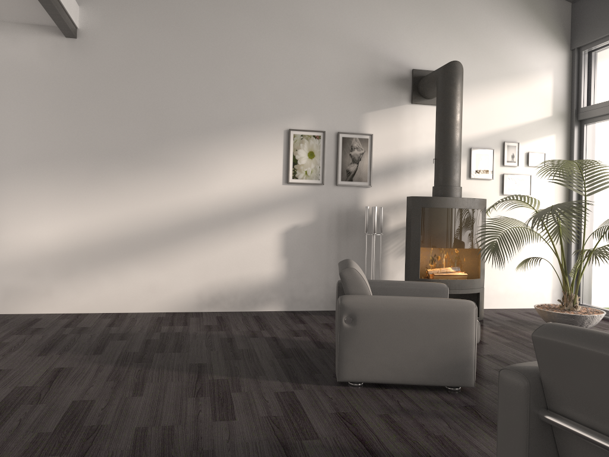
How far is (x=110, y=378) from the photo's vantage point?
3.21 m

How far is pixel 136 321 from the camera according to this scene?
4849mm

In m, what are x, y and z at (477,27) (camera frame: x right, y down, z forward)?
(1.98, -2.07, 6.04)

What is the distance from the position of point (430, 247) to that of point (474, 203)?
0.67m

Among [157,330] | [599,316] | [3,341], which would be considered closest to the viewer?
[3,341]

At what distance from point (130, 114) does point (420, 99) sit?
10.2 ft

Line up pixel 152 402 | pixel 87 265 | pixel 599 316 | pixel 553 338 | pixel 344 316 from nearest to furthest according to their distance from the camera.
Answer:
pixel 553 338 → pixel 152 402 → pixel 344 316 → pixel 599 316 → pixel 87 265

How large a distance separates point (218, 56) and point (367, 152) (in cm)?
186

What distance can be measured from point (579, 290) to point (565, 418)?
16.7 ft

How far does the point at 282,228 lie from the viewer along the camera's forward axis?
5.57 metres

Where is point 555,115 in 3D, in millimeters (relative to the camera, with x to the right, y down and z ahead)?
(2971, -1101, 6246)

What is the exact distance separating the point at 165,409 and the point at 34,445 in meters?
0.64

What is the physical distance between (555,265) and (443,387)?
371cm

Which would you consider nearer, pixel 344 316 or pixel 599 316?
pixel 344 316

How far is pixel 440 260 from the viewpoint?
5.59 m

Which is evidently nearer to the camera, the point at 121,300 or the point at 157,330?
the point at 157,330

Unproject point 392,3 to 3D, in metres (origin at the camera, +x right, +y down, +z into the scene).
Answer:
(0.98, -2.26, 5.83)

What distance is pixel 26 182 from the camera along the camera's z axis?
5061mm

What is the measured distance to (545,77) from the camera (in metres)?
6.22

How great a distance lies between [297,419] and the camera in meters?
2.66

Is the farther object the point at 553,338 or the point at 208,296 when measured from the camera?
the point at 208,296

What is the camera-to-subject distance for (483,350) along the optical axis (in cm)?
416

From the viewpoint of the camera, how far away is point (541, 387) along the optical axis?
68.2 inches
